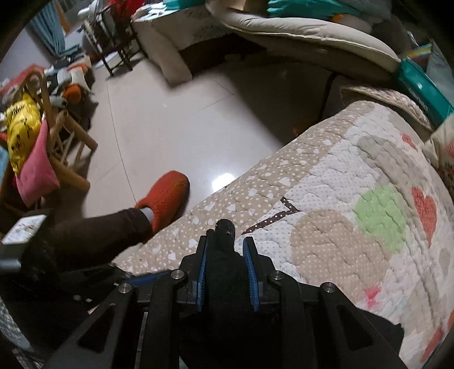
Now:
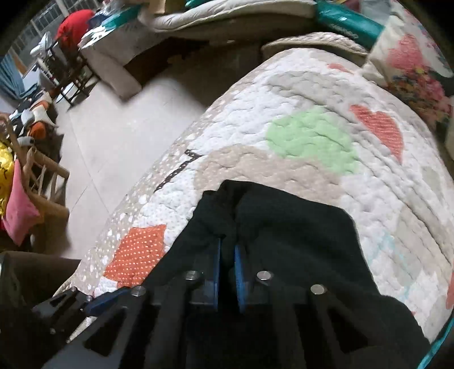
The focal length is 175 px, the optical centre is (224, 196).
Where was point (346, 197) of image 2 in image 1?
[389, 271]
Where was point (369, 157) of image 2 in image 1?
[411, 239]
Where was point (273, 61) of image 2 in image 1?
[358, 115]
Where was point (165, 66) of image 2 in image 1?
[221, 62]
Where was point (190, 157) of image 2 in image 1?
[287, 209]
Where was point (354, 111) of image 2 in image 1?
[413, 194]
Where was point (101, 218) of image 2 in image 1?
[126, 203]
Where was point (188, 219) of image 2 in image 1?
hidden
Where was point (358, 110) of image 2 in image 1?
[415, 193]
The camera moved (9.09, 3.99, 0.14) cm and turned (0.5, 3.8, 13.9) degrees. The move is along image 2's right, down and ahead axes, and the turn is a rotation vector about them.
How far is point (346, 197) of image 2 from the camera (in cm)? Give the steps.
Same point in image 1: (389, 271)
Lens distortion: too large to triangulate
Estimated depth ≈ 13.0 cm
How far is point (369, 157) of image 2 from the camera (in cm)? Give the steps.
Same point in image 1: (411, 239)
Lens distortion: too large to triangulate
Estimated depth ≈ 13.5 cm
